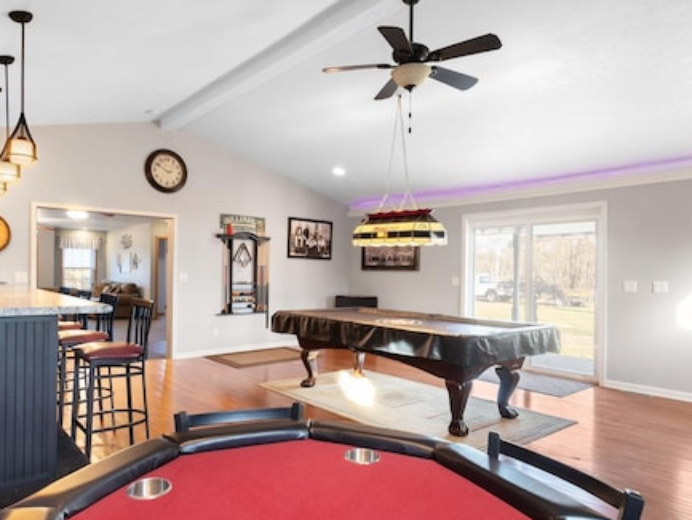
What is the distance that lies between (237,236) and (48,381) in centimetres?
483

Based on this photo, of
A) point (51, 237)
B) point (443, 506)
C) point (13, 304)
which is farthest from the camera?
point (51, 237)

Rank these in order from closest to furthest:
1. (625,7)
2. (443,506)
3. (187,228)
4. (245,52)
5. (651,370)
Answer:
(443,506), (625,7), (245,52), (651,370), (187,228)

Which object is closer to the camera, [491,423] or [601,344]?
[491,423]

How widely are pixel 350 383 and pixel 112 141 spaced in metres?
4.00

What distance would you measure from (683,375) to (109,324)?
17.8ft

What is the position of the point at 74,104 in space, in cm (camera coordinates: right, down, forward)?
(-269, -153, 479)

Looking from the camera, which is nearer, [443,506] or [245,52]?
[443,506]

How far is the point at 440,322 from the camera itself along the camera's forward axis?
471 centimetres

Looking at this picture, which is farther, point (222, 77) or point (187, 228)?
point (187, 228)

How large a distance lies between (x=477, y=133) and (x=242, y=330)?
4.17 meters

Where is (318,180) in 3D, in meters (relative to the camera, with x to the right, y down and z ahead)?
(-0.44, -1.22, 7.69)

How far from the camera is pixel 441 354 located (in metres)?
3.56

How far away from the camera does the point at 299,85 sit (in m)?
4.82

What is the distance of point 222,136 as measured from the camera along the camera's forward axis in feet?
21.7

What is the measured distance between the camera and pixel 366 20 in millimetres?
3478

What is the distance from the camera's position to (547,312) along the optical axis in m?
6.43

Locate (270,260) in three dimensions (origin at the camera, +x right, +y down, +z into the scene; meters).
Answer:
(-1.16, 0.00, 7.56)

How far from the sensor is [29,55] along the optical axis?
131 inches

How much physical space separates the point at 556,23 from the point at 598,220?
3098 millimetres

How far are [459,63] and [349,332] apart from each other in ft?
7.67

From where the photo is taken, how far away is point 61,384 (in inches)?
136

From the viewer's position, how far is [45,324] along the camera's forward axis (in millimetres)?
2340
